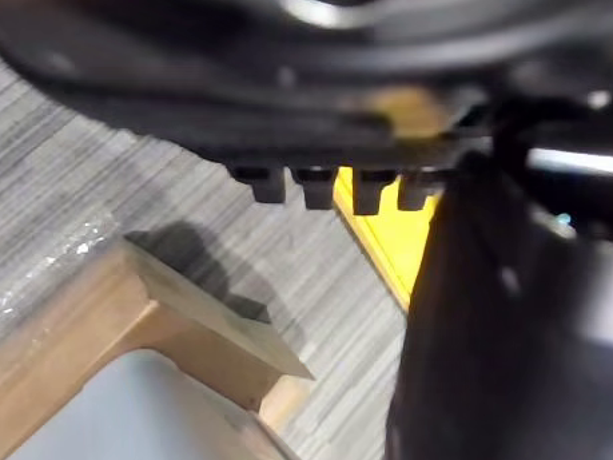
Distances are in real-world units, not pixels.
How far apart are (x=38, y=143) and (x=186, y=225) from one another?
0.255 meters

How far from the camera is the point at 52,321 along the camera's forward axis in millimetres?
612

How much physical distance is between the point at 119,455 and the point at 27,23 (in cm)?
47.5

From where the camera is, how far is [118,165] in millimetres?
658

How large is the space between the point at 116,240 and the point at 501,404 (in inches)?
29.04

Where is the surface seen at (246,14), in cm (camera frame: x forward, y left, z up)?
(4.4, 0.6, 2.3)

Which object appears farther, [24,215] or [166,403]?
[24,215]

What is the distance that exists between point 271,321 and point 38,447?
59.0 centimetres

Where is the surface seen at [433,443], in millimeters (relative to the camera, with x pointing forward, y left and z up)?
(59, -19, -33)

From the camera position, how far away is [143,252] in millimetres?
670

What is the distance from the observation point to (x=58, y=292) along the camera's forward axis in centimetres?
63.8

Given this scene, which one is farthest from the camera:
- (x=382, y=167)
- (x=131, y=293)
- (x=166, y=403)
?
(x=131, y=293)

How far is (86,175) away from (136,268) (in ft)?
0.564

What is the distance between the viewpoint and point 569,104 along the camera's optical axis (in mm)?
49

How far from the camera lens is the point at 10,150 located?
22.76 inches

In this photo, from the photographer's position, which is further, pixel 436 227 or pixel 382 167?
pixel 382 167

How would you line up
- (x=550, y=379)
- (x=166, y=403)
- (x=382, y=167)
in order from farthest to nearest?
(x=166, y=403) → (x=382, y=167) → (x=550, y=379)

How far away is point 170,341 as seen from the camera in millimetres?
563

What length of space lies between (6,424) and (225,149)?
66.1 cm

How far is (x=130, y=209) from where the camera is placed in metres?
0.700

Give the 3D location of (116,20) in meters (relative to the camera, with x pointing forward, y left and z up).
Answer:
(0.046, 0.020, 0.023)

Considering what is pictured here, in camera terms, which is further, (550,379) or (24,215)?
(24,215)

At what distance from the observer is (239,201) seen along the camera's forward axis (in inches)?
32.07
